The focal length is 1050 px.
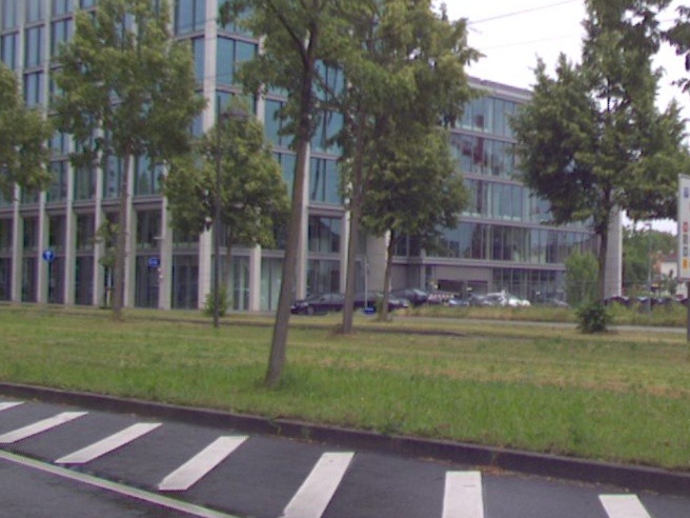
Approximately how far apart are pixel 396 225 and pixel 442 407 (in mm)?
29794

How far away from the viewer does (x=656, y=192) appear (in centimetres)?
3231

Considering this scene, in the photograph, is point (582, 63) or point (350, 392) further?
point (582, 63)

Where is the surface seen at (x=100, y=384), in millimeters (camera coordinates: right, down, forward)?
(-2628, 1334, 11906)

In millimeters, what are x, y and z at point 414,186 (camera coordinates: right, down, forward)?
(2693, -2607, 39242)

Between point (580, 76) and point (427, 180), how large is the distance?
26.1 feet

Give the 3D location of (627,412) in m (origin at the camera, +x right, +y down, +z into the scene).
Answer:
(2.68, 1.41, 9.71)

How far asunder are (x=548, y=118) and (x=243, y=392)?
24734mm

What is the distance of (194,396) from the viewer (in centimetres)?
1082

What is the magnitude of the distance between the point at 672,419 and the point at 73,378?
6.97m

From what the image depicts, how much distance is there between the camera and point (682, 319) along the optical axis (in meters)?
42.8

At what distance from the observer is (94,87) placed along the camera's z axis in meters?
32.5

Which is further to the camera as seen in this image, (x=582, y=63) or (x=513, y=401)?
(x=582, y=63)

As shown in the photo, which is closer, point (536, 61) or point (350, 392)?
point (350, 392)

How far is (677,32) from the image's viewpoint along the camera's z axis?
2157 centimetres

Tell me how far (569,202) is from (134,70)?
14.4 metres

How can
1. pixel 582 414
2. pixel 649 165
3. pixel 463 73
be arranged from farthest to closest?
pixel 649 165
pixel 463 73
pixel 582 414

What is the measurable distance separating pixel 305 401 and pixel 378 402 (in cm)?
69

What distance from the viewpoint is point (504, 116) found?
3484 centimetres

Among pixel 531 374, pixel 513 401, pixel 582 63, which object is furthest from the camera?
pixel 582 63

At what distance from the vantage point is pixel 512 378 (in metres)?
13.8

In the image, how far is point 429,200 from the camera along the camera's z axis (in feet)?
136

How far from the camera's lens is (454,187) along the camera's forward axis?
41.6 m
